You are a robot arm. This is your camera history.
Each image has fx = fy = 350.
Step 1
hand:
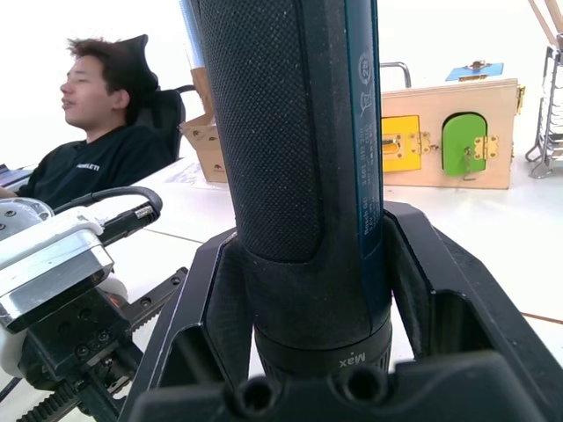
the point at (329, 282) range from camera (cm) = 7.3
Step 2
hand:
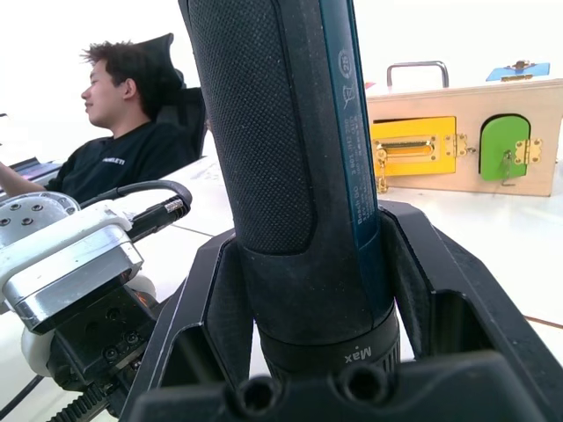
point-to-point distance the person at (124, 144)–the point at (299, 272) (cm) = 103.6
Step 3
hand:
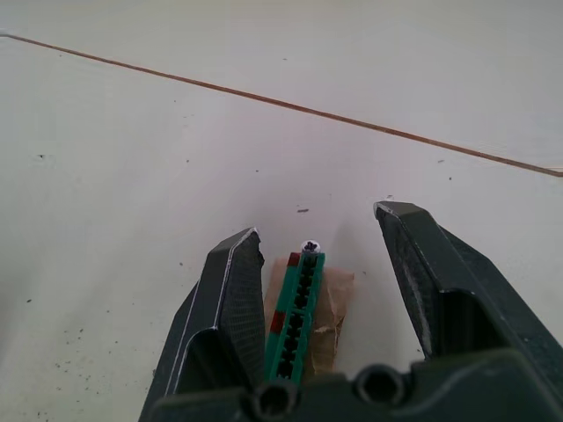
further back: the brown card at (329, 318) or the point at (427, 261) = brown card at (329, 318)
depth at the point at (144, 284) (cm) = 12.6
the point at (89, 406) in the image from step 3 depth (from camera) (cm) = 10.7
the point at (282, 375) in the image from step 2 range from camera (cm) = 8.9
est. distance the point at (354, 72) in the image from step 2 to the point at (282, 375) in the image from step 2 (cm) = 7.5
